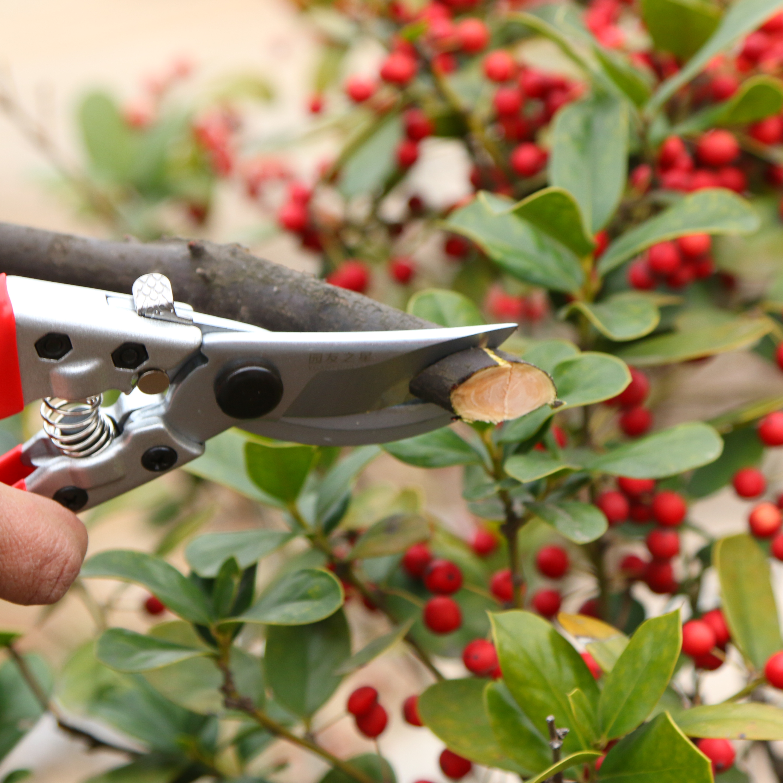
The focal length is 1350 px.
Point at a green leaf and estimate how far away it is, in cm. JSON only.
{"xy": [684, 223], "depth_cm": 33.2}
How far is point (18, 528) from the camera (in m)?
0.284
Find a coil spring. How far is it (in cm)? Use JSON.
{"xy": [77, 425], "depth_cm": 30.2}
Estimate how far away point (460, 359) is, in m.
0.281
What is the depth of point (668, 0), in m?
0.377
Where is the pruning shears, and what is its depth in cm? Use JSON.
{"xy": [150, 377], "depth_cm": 29.5}
